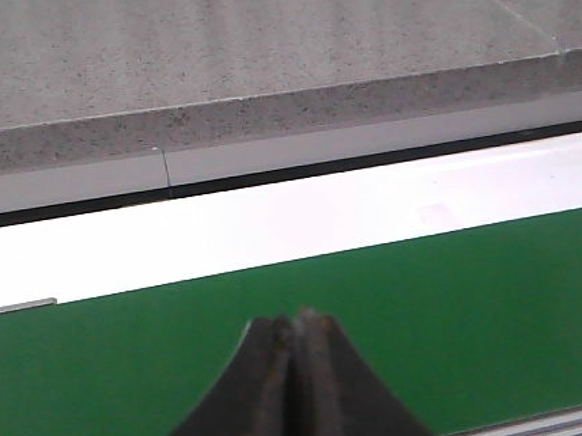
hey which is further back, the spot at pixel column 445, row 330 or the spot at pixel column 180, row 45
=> the spot at pixel column 180, row 45
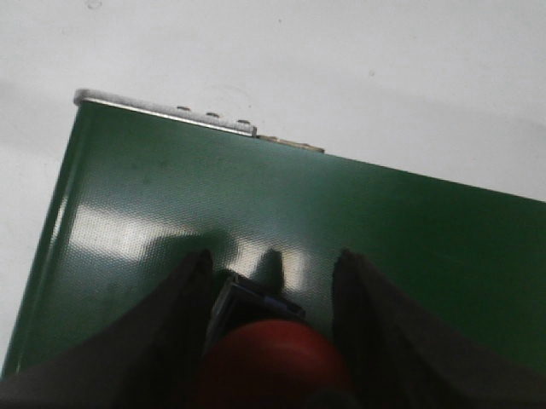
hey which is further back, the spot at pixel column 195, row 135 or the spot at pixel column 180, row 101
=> the spot at pixel column 180, row 101
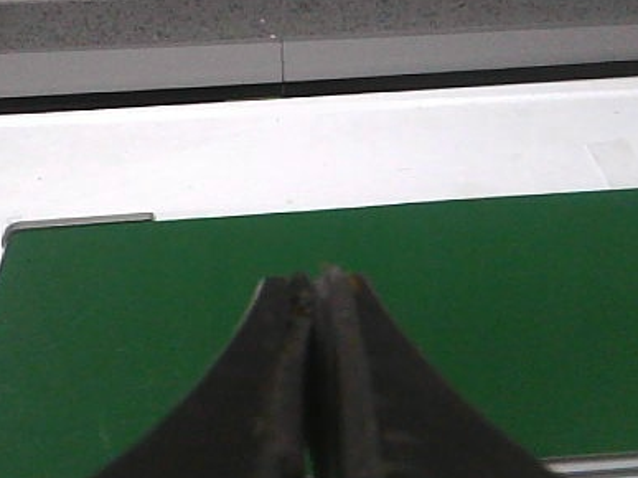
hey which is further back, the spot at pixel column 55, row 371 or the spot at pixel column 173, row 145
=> the spot at pixel column 173, row 145
